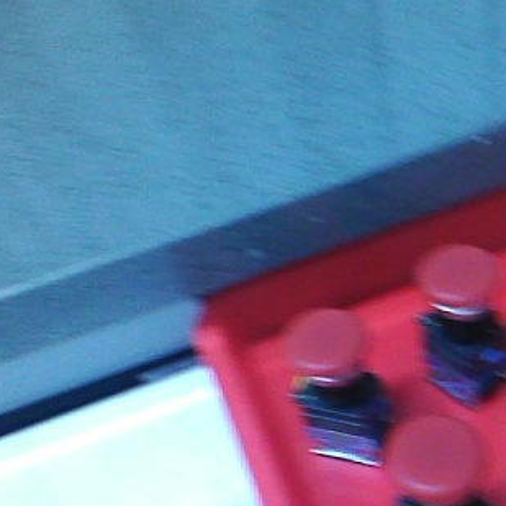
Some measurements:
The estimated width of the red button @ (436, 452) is 3.6 cm.
